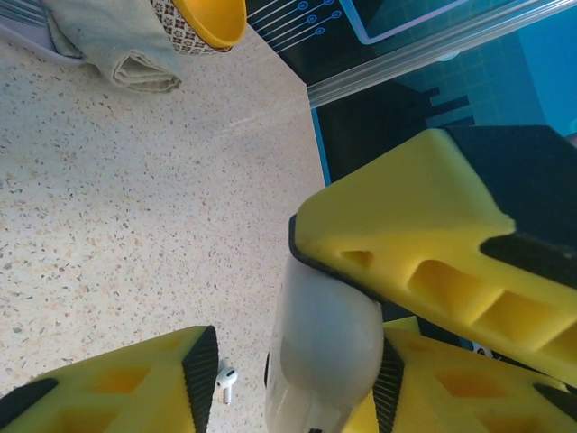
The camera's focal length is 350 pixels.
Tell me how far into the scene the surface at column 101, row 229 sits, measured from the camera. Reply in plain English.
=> The z-distance from the camera to the surface at column 101, row 229 is 249 mm.
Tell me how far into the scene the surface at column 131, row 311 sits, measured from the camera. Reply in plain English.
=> The z-distance from the camera to the surface at column 131, row 311 is 254 mm.
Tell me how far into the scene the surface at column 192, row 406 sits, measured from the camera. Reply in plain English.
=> The z-distance from the camera to the surface at column 192, row 406 is 76 mm.
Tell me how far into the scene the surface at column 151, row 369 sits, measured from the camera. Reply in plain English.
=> The z-distance from the camera to the surface at column 151, row 369 is 69 mm.
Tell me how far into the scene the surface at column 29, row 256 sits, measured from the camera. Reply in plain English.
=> The z-distance from the camera to the surface at column 29, row 256 is 203 mm.
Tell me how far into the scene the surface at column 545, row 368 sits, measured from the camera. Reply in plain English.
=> The z-distance from the camera to the surface at column 545, row 368 is 61 mm.
